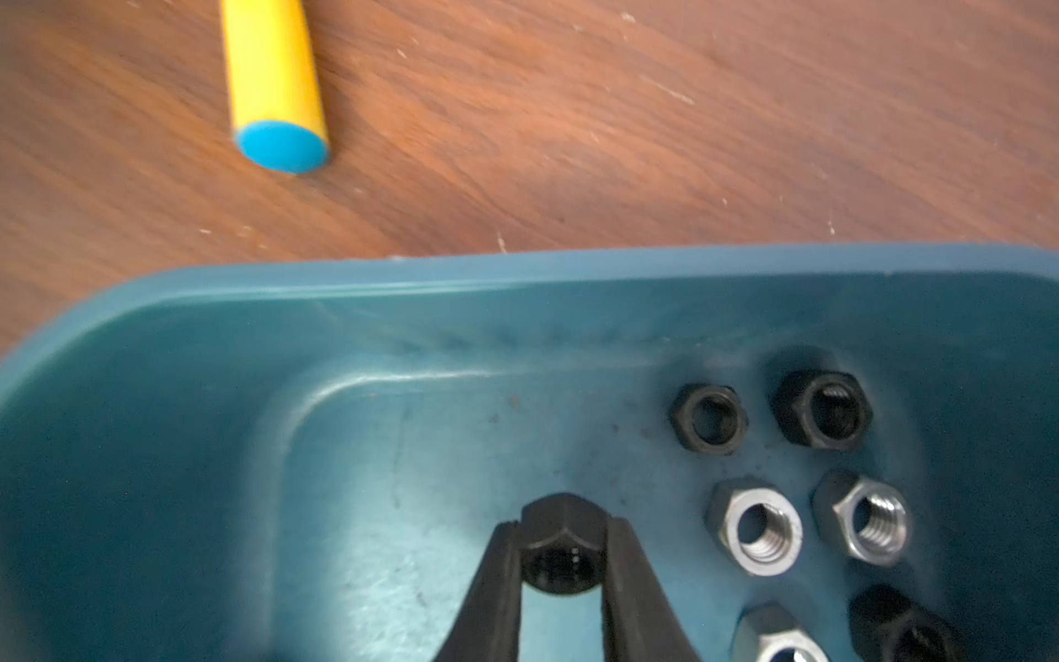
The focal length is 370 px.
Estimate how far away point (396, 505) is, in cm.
12.5
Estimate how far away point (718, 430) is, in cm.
12.5
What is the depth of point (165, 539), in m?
0.095
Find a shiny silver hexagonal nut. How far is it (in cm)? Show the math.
Pixel: (873, 541)
Edge pixels: (847, 555), (874, 480)
Size in the image = sqrt((874 - 847)^2 + (555 - 480)^2) = 80 px
True size: about 2.4 cm
Depth = focal length * true size / size in the image = 370 * 2.4 / 80 = 11.1 cm
